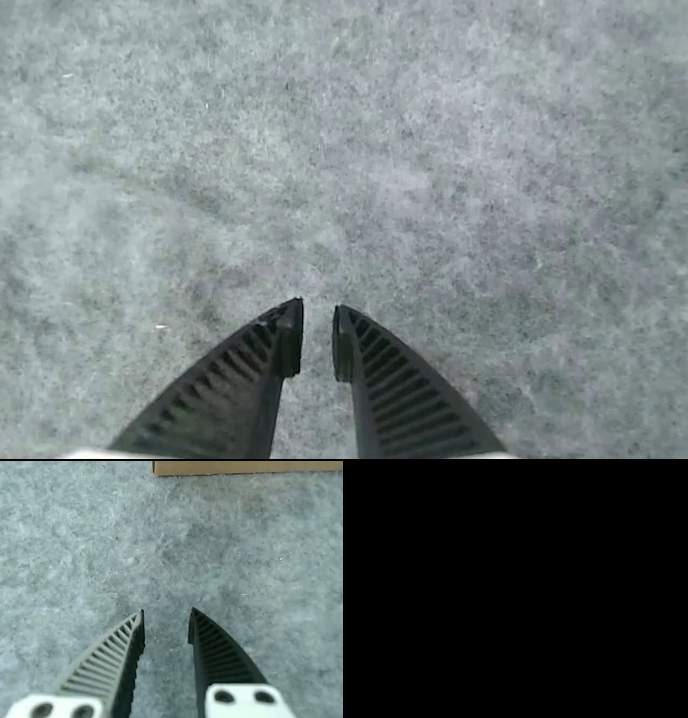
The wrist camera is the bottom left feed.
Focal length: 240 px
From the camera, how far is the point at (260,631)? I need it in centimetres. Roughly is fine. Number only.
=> 16
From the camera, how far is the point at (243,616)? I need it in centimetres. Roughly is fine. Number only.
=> 17
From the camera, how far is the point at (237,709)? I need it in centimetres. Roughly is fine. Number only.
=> 7
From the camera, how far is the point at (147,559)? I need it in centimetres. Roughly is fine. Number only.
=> 18
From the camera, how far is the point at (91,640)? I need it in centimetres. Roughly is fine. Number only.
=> 16
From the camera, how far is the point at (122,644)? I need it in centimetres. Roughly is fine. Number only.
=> 11
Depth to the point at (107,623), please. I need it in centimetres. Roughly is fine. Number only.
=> 16
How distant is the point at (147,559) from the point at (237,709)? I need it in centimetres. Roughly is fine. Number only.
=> 13
